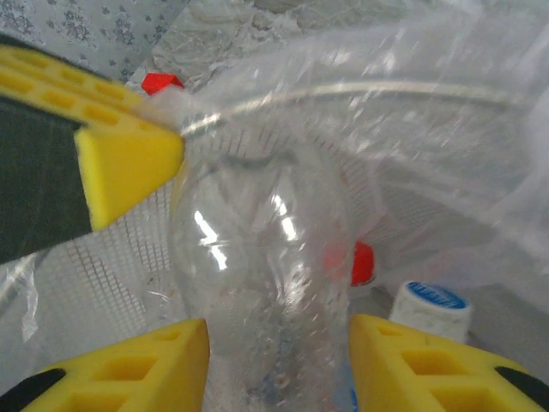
camera depth of the spot at (x=440, y=370): 7.1cm
depth excess of the spot at (x=201, y=28) over the spot at (x=175, y=369): 53.9cm
proximity winner the spot at (x=167, y=173) vs the spot at (x=90, y=140): the spot at (x=90, y=140)
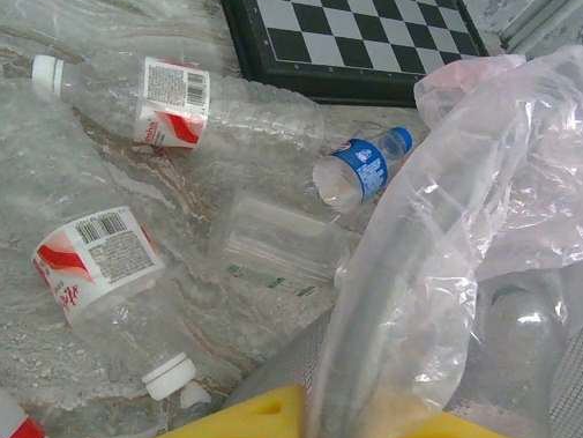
camera depth of the spot at (x=417, y=185): 8.6cm
depth excess of the spot at (x=221, y=179) over the spot at (x=221, y=407): 8.2cm
proximity winner the spot at (x=17, y=437) vs the spot at (x=323, y=272): the spot at (x=17, y=437)
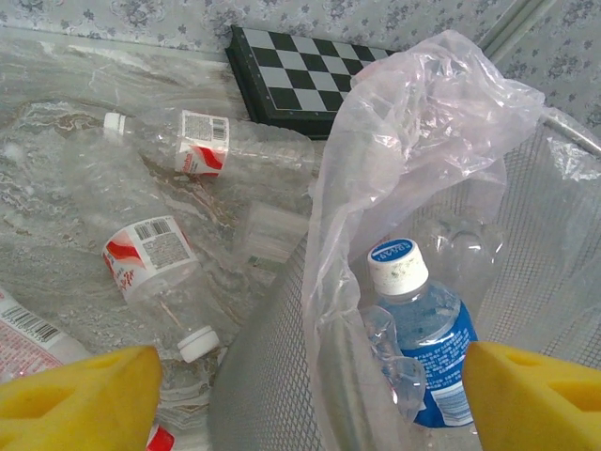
camera depth of the spot at (x=433, y=122): 15.3cm
depth excess of the spot at (x=451, y=24) over the spot at (x=468, y=226): 46.1cm
proximity winner the spot at (x=161, y=285) vs the spot at (x=265, y=113): the spot at (x=161, y=285)
